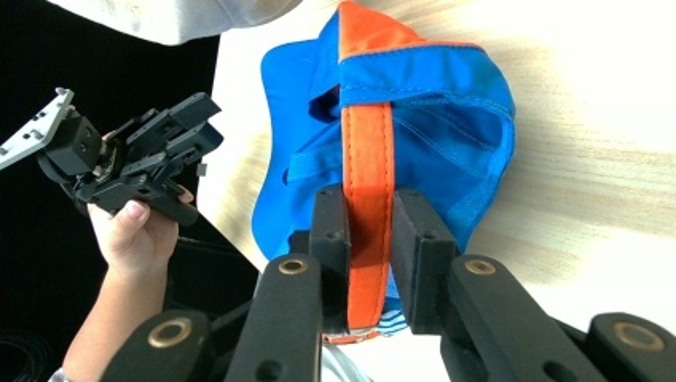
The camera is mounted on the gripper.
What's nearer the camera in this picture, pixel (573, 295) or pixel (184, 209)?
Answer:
pixel (573, 295)
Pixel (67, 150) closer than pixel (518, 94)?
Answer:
no
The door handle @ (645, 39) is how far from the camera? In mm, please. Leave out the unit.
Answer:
can't see any door handle
